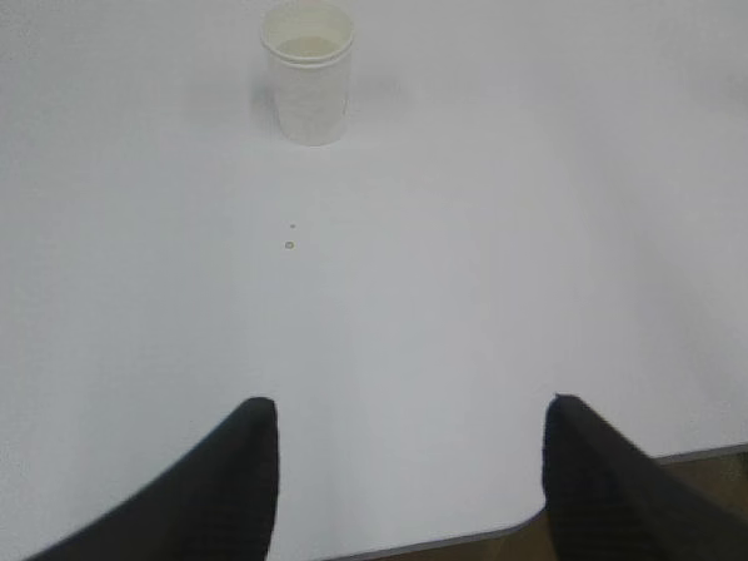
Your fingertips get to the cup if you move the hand 69 millimeters left, 56 millimeters up and 355 millimeters forward.
